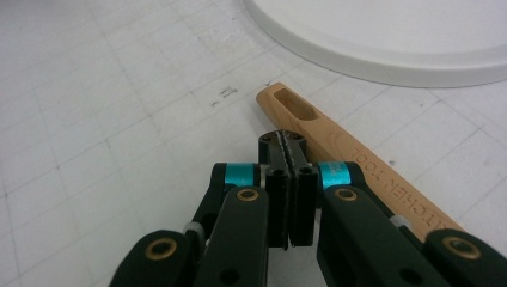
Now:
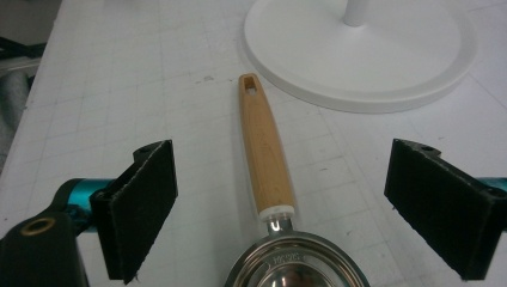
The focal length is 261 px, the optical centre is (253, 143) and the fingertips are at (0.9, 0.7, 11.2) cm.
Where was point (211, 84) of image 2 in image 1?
[238, 100]
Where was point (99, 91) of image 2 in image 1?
[38, 172]
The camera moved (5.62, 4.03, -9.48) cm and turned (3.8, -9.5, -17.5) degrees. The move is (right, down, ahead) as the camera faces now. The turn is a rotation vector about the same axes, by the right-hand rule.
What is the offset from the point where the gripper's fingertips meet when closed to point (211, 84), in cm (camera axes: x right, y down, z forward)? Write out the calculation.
In image 1: (238, 100)
Lens distortion: small
Corrected for the turn = (238, 100) rotated by (-3.8, 9.5, 17.5) degrees = (292, 121)
Parallax in x = 292 - 211 = 81 px
Pixels from centre = 292 - 253 = 39 px
Depth = (focal length * move right - pixels from centre * move ahead) / parallax = (261 * 5.62 - 39 * (-9.48)) / 81 = (1466.82 - (-369.72)) / 81 = 1836.54 / 81 = 22.7 cm
Right of the camera = (x - centre x) * depth / focal length = (211 - 253) * 22.7 / 261 = -3.7 cm
Down from the camera = (y - centre y) * depth / focal length = (84 - 143) * 22.7 / 261 = -5.1 cm
From the fingertips = (right, down, depth) - fingertips = (-3.7, -5.1, 22.7) - (0.9, 0.7, 11.2) = (-4.6, -5.8, 11.5) cm
If I closed now, would that point be between the fingertips? no
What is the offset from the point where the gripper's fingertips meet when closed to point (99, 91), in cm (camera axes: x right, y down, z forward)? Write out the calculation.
In image 1: (38, 172)
Lens distortion: small
Corrected for the turn = (38, 172) rotated by (-3.8, 9.5, 17.5) degrees = (100, 132)
Parallax in y = 132 - 91 = 41 px
Pixels from centre = 132 - 143 = -11 px
Depth = (focal length * move down - pixels from centre * move ahead) / parallax = (261 * 4.03 - (-11) * (-9.48)) / 41 = (1051.83 - 104.28) / 41 = 947.55 / 41 = 23.1 cm
Right of the camera = (x - centre x) * depth / focal length = (99 - 253) * 23.1 / 261 = -13.6 cm
Down from the camera = (y - centre y) * depth / focal length = (91 - 143) * 23.1 / 261 = -4.6 cm
From the fingertips = (right, down, depth) - fingertips = (-13.6, -4.6, 23.1) - (0.9, 0.7, 11.2) = (-14.5, -5.3, 11.9) cm
If I closed now, would that point be between the fingertips? no
